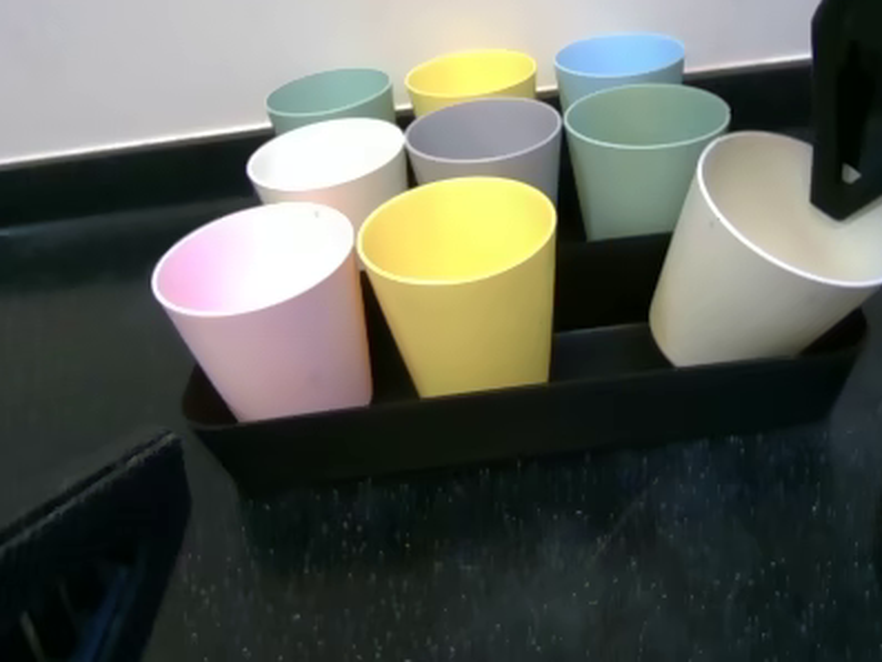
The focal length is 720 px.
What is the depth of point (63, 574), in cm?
8.1
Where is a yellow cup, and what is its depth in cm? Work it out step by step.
Pixel: (458, 236)
Edge pixels: (451, 181), (476, 388)
Size in pixels = √((476 - 451)² + (388 - 181)²) = 209 px
Physical size ≈ 8.6 cm
Depth = focal length · physical size / size in pixels = 720 · 8.6 / 209 = 29.6 cm
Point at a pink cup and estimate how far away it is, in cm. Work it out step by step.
Pixel: (256, 274)
Edge pixels: (246, 210), (274, 415)
Size in pixels = √((274 - 246)² + (415 - 210)²) = 207 px
Physical size ≈ 8.1 cm
Depth = focal length · physical size / size in pixels = 720 · 8.1 / 207 = 28.2 cm
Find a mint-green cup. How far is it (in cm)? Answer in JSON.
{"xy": [643, 127], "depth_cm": 37.0}
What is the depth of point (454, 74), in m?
0.434
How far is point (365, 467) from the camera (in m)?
0.277
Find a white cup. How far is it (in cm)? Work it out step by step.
Pixel: (776, 269)
Edge pixels: (676, 231), (865, 297)
Size in pixels = √((865 - 676)² + (297 - 231)²) = 200 px
Physical size ≈ 6.7 cm
Depth = focal length · physical size / size in pixels = 720 · 6.7 / 200 = 24.1 cm
